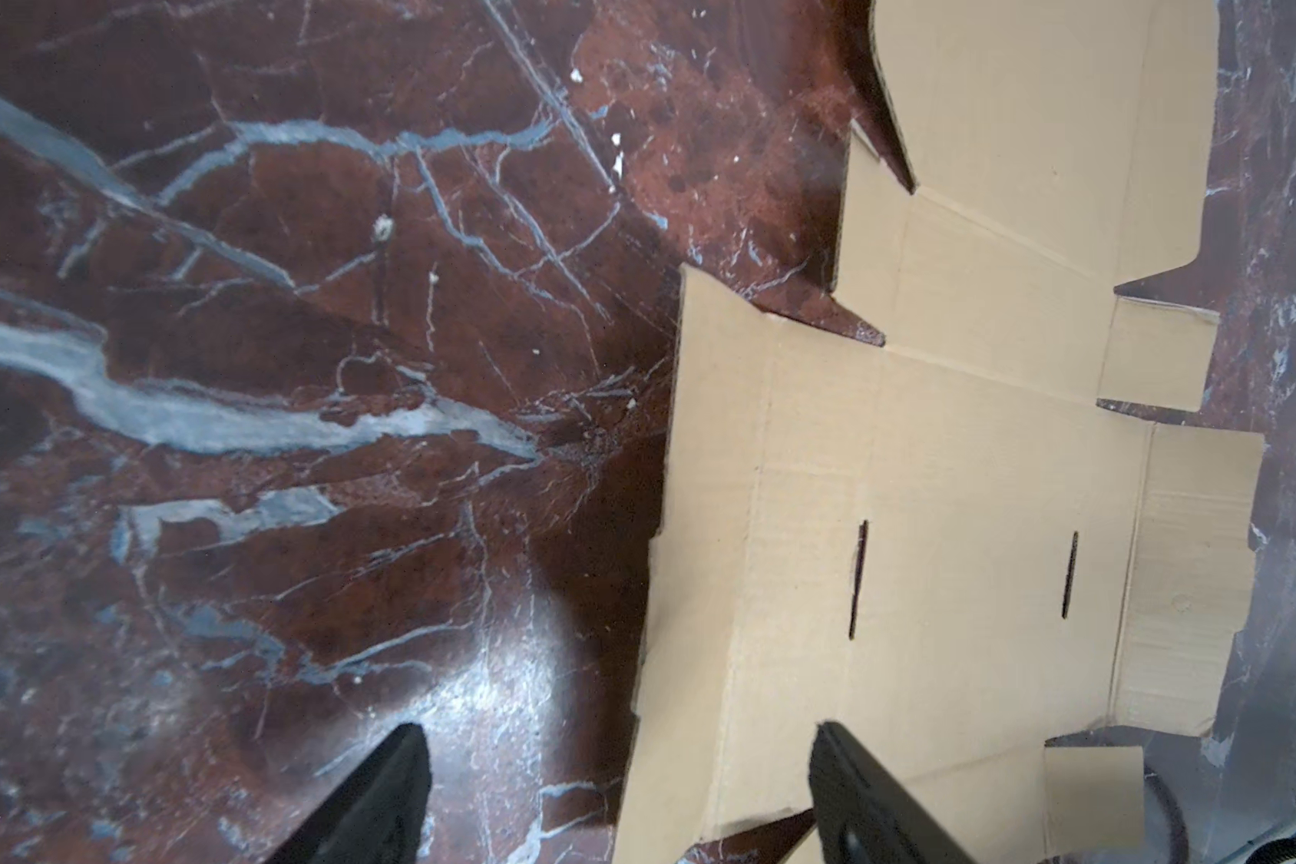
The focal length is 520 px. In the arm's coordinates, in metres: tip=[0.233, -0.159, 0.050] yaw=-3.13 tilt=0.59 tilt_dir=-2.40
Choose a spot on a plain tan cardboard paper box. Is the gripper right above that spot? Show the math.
Plain tan cardboard paper box: pixel (1034, 606)
Going straight down, the gripper lands at: (538, 656)
Offset right in the image ≈ 0.233 m
Offset up in the image ≈ -0.025 m, after correcting for the viewing angle (in raw pixels, the point is above the landing spot)
Image right, in the arm's axes = (cos(yaw), sin(yaw)) = (cos(-3.13), sin(-3.13)) = (-1.000, -0.012)
Image up, in the arm's axes = (-sin(yaw), cos(yaw)) = (0.012, -1.000)
Move = offset right * image right + offset up * image up = 0.233 * (-1.000, -0.012) + (-0.025) * (0.012, -1.000) = (-0.233, 0.022) m
New position = tip + move = (0.233, -0.159) + (-0.233, 0.022) = (0.000, -0.137) m
Length of the move = sqrt((-0.233)^2 + 0.022^2) = 0.234 m
Lined up (within 0.02 m)? 0.234 >= 0.02, so no
